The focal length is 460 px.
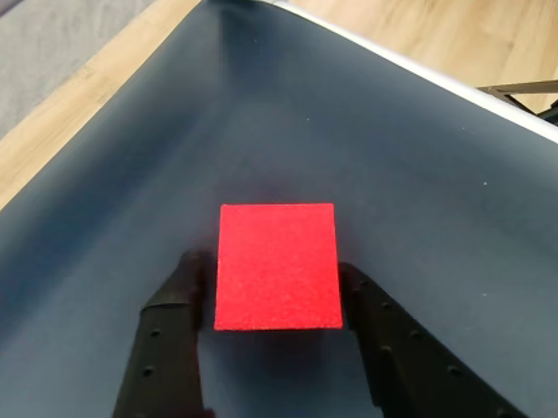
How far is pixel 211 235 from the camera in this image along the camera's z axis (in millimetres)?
166

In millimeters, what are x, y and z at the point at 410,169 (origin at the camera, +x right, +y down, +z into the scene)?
(51, -15, 176)

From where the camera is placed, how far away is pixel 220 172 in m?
0.175

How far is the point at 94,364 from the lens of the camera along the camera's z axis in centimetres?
14.9

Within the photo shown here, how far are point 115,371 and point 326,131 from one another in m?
0.114

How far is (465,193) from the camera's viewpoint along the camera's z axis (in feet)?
0.567

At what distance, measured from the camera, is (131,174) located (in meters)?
0.175

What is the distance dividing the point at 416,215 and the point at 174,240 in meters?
0.088

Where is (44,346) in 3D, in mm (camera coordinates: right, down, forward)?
(-75, 44, 151)

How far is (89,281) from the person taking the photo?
159mm

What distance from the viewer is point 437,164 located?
177 millimetres

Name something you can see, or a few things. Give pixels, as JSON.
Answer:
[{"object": "red cube", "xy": [276, 265]}, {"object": "dark mat", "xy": [458, 252]}]

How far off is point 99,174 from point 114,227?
0.075 feet

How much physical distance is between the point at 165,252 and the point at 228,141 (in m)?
0.050

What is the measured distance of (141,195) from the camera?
17.1 cm
